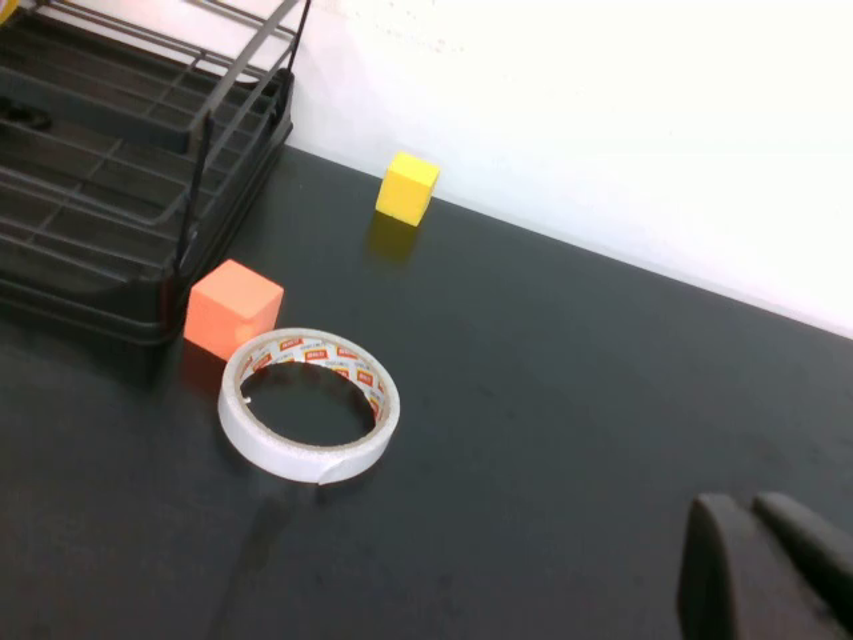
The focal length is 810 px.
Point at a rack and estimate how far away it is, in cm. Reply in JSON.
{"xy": [120, 154], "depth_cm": 55.1}
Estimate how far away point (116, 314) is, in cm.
43.4
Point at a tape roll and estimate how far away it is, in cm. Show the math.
Pixel: (307, 463)
Endpoints: (223, 378), (393, 434)
Size in pixels = √((393 - 223)² + (434 - 378)²) = 179 px
Physical size ≈ 9.2 cm
Depth = focal length · physical size / size in pixels = 810 · 9.2 / 179 = 41.6 cm
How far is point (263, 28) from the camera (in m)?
0.481
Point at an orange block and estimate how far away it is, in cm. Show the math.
Pixel: (235, 306)
Endpoints: (209, 350), (253, 272)
Size in pixels = √((253 - 209)² + (350 - 272)²) = 90 px
Physical size ≈ 5.0 cm
Depth = focal length · physical size / size in pixels = 810 · 5.0 / 90 = 45.0 cm
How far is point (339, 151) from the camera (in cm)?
68.1
